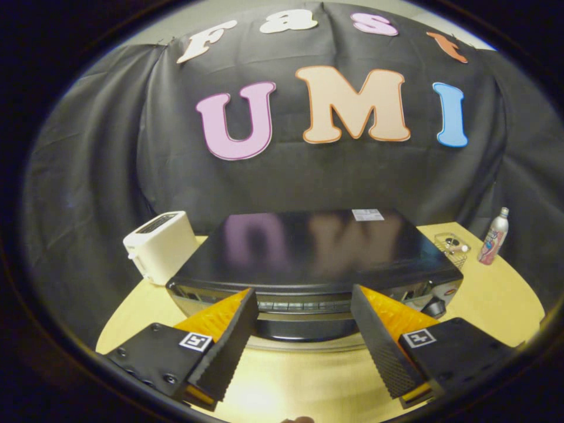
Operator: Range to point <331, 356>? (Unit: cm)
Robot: It's roughly 21.8 cm from the lens.
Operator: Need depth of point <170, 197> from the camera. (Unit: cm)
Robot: The camera is 73.2 cm from point <170, 197>.
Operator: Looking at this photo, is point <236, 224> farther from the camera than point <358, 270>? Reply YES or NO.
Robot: YES
